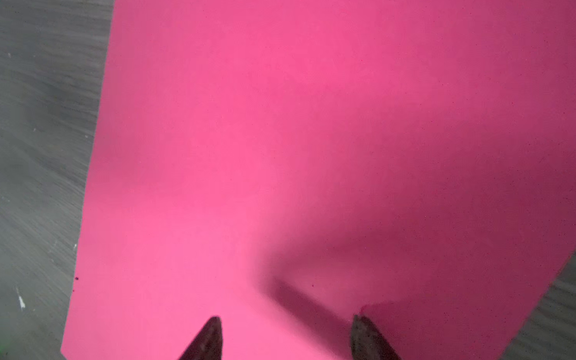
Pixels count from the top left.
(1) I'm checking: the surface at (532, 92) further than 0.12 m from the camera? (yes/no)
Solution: no
